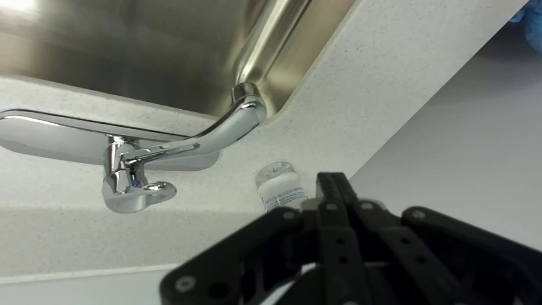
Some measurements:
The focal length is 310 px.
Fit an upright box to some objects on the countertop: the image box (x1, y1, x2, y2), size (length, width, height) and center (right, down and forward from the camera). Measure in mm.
1. chrome faucet: [102, 82, 267, 213]; [212, 35, 145]; [-102, -24, 304] mm

